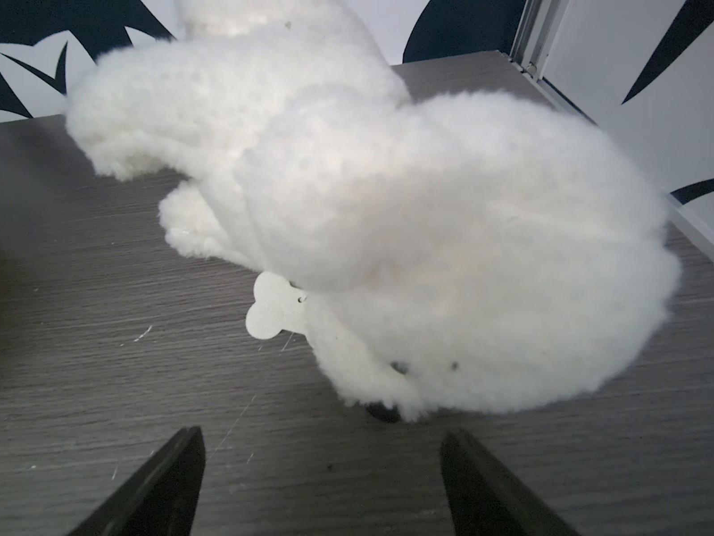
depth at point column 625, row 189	69mm
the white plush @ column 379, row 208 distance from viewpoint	71mm
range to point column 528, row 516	67mm
